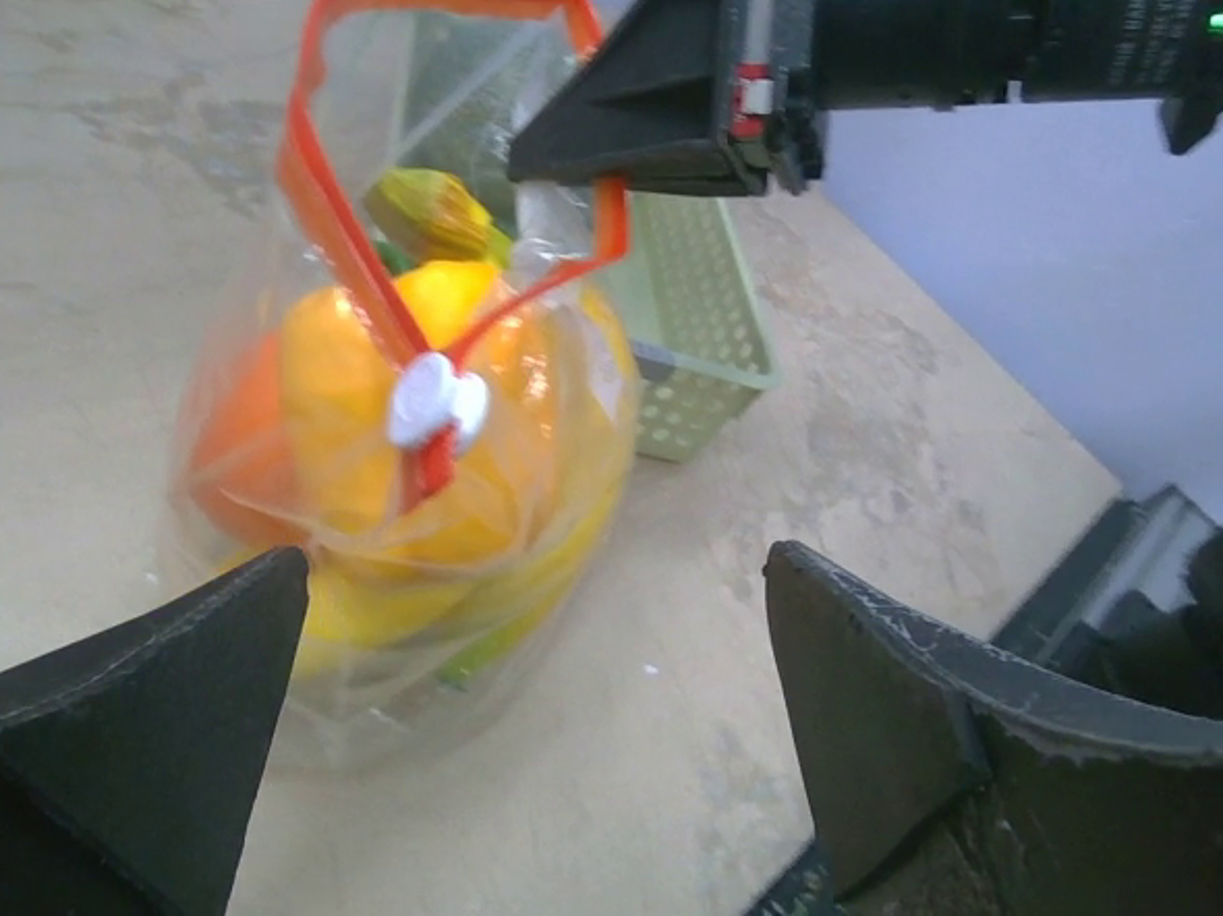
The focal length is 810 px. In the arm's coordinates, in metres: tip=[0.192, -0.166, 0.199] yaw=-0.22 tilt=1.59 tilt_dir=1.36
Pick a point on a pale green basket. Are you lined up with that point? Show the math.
Pale green basket: pixel (680, 293)
Going straight down, the gripper lands at: (332, 849)
Offset right in the picture ~ 0.146 m
Offset up in the picture ~ 0.329 m
Picture right, in the arm's axes = (cos(yaw), sin(yaw)) = (cos(-0.22), sin(-0.22)) = (0.976, -0.218)
Picture up, in the arm's axes = (-sin(yaw), cos(yaw)) = (0.218, 0.976)
Move = offset right * picture right + offset up * picture up = 0.146 * (0.976, -0.218) + 0.329 * (0.218, 0.976) = (0.214, 0.289) m
Target = tip + move = (0.192, -0.166) + (0.214, 0.289) = (0.406, 0.123) m
Length of the move = sqrt(0.214**2 + 0.289**2) = 0.360 m
Lined up (within 0.02 m)? 0.360 >= 0.02, so no
